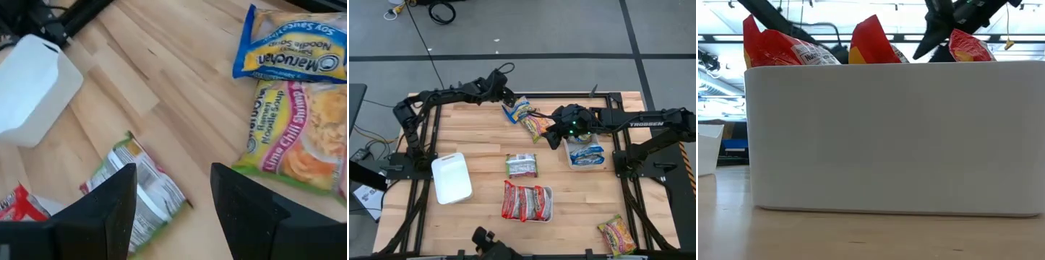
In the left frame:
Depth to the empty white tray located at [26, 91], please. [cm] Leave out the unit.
47.1
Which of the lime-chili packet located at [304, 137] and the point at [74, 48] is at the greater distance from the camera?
point at [74, 48]
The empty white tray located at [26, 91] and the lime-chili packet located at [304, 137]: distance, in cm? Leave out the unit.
50.7
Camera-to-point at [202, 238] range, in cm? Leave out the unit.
28.3
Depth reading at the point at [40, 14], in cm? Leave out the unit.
49.5
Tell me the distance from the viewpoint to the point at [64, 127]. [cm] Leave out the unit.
42.5
